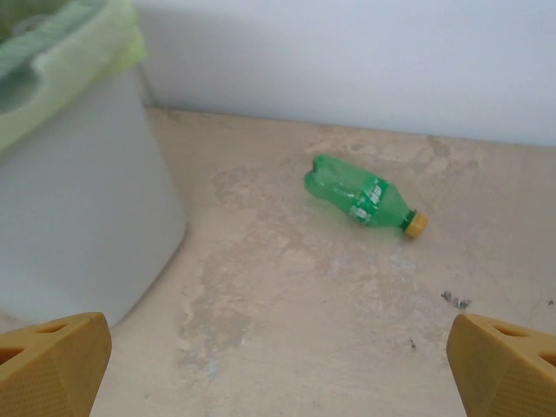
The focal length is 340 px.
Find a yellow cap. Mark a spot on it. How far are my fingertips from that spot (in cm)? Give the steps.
Where the fingertips would meet: at (278, 329), depth ≈ 9.4 cm
Yellow cap: at (416, 225), depth ≈ 41.7 cm
Ahead = object depth − fingertip depth = 41.7 − 9.4 = 32.3 cm
Right of the fingertips ≈ 17.1 cm
Down from the fingertips ≈ -1.1 cm
Total distance = √(ahead² + right² + down²) = √(32.3² + 17.1² + (-1.1)²) = 36.6 cm
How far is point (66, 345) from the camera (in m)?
0.08
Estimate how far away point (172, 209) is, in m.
0.39
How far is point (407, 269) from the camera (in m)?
0.41
